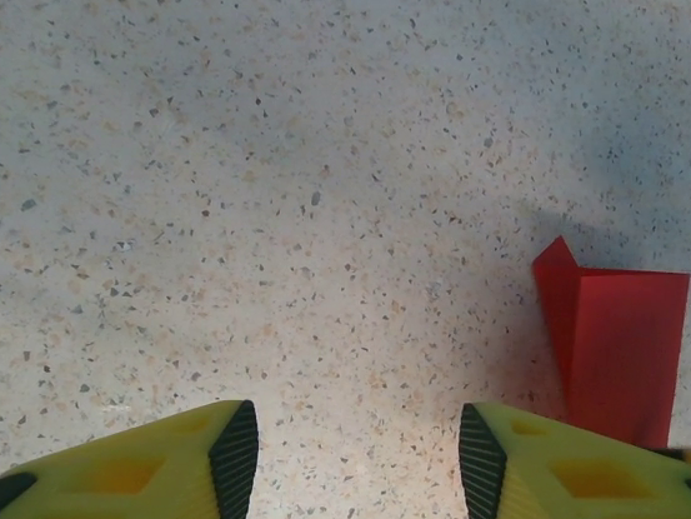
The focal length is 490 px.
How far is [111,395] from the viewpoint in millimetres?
163

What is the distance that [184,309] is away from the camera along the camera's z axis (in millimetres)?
171

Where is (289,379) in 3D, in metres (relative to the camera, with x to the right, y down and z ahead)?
(-0.021, 0.045, 0.185)

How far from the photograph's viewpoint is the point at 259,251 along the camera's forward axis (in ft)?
0.590

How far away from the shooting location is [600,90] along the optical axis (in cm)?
24.0

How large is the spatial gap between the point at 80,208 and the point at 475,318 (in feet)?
0.525

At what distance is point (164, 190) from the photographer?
16.8cm

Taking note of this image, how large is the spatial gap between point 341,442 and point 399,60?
156 millimetres

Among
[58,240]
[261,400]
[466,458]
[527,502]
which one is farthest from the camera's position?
[261,400]

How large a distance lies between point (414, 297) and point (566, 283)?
0.225 ft

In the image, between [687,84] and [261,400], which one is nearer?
[261,400]

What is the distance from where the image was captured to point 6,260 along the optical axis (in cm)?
15.2

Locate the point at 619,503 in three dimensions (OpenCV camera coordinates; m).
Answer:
(0.033, 0.029, 0.058)

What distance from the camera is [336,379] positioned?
0.192 metres

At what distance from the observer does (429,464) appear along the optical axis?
0.207m

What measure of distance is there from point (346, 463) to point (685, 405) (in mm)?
200

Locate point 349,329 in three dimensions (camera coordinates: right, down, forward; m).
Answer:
(0.002, 0.027, 0.193)

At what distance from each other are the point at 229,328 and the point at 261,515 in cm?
7.1

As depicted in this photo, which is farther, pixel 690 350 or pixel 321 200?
pixel 690 350

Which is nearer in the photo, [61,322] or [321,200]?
[61,322]

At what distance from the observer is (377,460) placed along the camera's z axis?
0.651ft

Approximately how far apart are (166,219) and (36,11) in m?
0.076

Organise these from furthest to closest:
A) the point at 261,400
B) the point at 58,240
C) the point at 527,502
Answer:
1. the point at 261,400
2. the point at 58,240
3. the point at 527,502
